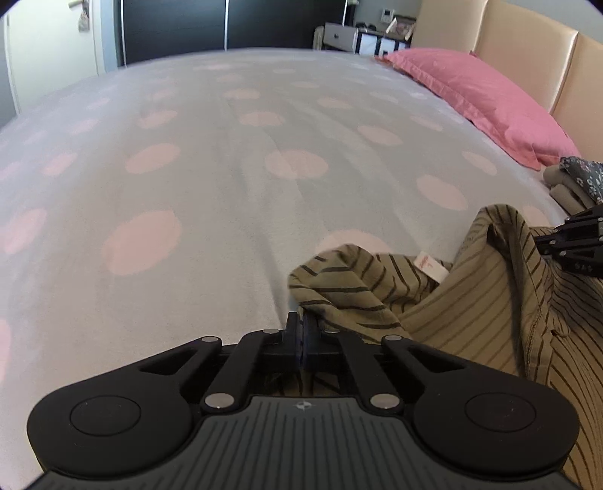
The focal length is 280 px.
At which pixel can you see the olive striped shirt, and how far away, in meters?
(470, 313), 0.168 meters

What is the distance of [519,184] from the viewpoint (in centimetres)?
39.2

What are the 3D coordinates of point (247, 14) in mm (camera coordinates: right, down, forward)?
(-448, -1726, 1497)

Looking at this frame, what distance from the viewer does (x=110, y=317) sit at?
0.469ft

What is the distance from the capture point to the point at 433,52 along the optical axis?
788 millimetres

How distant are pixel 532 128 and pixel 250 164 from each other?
730 mm

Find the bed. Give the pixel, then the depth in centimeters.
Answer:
(225, 181), 25.8 centimeters

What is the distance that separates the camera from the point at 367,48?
1.271 meters

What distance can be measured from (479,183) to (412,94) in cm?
48.2

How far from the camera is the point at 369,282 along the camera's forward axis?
168 mm

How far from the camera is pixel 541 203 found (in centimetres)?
36.1

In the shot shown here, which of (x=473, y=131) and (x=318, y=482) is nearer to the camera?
(x=318, y=482)

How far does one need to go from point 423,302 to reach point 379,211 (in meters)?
0.118

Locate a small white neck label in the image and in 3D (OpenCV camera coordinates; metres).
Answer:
[432, 264], at (0.095, 0.013, 0.197)

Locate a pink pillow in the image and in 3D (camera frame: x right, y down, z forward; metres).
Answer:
(482, 101), at (0.497, -0.411, 0.595)

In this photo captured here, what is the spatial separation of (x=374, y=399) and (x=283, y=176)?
248 mm

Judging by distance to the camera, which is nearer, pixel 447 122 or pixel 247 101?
pixel 247 101

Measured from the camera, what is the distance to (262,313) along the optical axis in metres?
0.167

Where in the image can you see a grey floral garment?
(586, 176)

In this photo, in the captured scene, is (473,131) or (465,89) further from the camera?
(465,89)

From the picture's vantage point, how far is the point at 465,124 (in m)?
0.575

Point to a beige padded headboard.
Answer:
(534,49)

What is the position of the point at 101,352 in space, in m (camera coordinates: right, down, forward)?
(-0.125, 0.065, 0.126)
